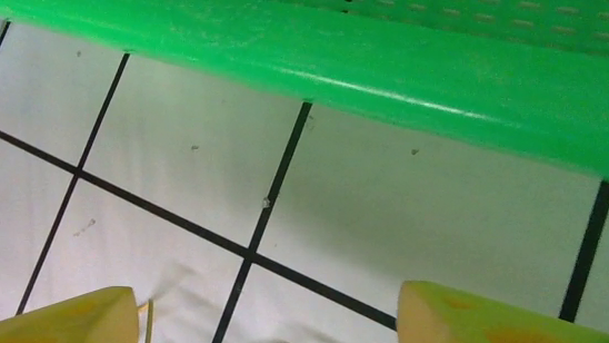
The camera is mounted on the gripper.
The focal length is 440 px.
Q: Is the gripper going to be short of the green basket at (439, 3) even after moving 0.04 m in the direction it points? Yes or no?
A: Yes.
Q: How far do I need to slide sideways to line up with the green basket? Answer in a sentence.
A: Compared with the fingertips, the green basket sits off to the side by 0.065 m right.
Q: Quick one: in the hand's frame, is the green basket up or down from the tool line, and how far? Answer in a sentence.
A: For the arm to point straight at the green basket, its up/down shift in the gripper's own frame is 0.047 m up.
